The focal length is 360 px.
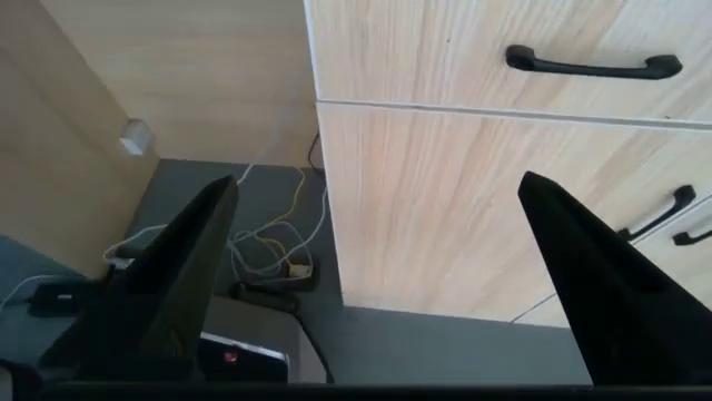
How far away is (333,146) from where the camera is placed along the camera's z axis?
1.335ft

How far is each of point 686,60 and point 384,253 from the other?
538mm

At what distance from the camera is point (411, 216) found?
1.901ft

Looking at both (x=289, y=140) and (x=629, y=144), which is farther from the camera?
(x=289, y=140)

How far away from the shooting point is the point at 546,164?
415 millimetres

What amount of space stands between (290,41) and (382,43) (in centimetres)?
72.9

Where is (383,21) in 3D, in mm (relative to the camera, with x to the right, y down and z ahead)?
(22, -126, 253)

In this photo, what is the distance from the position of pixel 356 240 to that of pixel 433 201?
208mm

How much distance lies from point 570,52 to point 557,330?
0.977m

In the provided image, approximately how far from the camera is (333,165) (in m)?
0.447

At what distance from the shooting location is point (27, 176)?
2.856 ft

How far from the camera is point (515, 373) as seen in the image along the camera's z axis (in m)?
0.974

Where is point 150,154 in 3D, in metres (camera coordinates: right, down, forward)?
(-0.721, -0.172, 1.302)

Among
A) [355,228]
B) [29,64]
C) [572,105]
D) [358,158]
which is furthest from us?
[29,64]

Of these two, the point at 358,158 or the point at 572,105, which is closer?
the point at 572,105

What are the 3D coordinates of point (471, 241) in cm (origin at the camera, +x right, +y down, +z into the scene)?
(21.3, 7.0, 65.2)

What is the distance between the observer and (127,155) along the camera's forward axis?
3.903 feet

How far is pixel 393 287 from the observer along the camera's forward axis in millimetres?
908

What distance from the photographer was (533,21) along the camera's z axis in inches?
9.73

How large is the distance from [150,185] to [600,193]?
130.4 cm

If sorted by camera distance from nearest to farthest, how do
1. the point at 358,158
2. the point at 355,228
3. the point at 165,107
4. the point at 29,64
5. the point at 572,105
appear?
the point at 572,105 → the point at 358,158 → the point at 355,228 → the point at 29,64 → the point at 165,107

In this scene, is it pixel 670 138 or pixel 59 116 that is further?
pixel 59 116

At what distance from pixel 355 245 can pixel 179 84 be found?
2.544 feet
